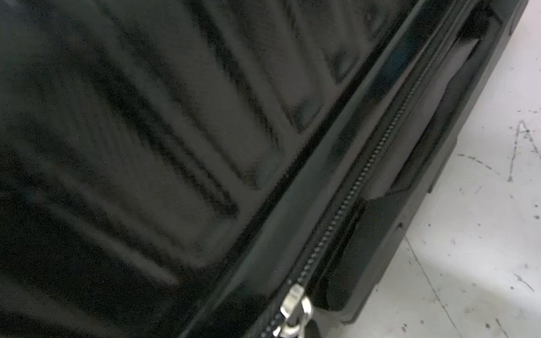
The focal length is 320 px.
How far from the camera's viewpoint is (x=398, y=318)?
17.1 centimetres

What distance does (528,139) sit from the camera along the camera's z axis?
0.20 metres

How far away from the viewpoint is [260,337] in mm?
92

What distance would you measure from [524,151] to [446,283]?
10.0cm

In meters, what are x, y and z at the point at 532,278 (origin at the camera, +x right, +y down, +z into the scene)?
(0.136, 0.053, 0.155)

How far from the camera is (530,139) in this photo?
0.20 m

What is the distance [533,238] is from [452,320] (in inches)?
2.50

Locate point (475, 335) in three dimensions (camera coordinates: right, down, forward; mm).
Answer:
(103, 78, 153)

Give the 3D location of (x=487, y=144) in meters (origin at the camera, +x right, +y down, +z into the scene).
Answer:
(0.151, -0.016, 0.207)

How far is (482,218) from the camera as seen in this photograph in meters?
0.18

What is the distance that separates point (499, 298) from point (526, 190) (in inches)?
2.61

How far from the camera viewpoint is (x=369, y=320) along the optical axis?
177 mm

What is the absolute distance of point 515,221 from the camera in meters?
0.17

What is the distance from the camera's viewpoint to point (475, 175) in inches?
7.82

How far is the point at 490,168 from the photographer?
0.20m
